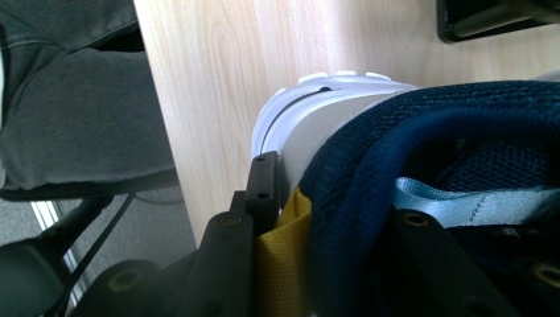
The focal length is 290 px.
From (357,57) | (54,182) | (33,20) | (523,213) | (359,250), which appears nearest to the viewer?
(359,250)

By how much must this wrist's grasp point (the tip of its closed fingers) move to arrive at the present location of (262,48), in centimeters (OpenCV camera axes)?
(-2.5, -10.7, 15.1)

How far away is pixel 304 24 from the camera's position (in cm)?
25.5

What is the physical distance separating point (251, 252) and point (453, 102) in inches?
2.50

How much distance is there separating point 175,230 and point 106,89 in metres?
0.833

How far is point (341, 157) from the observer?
2.96 inches

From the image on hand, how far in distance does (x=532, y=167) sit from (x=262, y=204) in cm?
8.0

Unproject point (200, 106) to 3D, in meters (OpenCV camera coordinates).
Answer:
(-0.077, -0.050, 0.279)

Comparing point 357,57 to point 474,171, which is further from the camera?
point 357,57

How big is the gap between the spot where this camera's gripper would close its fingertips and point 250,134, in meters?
0.177

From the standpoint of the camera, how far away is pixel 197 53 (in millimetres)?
267

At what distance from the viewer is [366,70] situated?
0.859ft

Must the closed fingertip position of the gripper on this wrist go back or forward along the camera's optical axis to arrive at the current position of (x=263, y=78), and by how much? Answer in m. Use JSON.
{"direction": "forward", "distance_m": 0.157}

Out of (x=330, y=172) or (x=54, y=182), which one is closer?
(x=330, y=172)

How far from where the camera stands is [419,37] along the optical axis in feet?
0.825

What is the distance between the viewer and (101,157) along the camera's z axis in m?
0.382

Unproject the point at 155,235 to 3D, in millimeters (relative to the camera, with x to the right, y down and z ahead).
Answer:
(-483, 302, 1111)

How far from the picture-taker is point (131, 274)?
0.061 m

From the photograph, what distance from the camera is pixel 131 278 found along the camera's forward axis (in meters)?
0.061

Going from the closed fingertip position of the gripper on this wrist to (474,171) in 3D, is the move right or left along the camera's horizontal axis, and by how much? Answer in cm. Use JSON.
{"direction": "right", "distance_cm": 5.1}

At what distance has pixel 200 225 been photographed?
0.309 m

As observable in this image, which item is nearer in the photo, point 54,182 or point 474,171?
point 474,171

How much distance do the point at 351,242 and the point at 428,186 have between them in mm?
37

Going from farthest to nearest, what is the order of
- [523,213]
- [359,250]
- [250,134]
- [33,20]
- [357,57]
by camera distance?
[33,20], [250,134], [357,57], [523,213], [359,250]

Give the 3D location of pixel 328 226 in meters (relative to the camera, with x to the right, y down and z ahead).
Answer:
(0.012, 0.017, 0.070)

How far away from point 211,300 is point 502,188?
91mm

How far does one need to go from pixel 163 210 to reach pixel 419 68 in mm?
1041
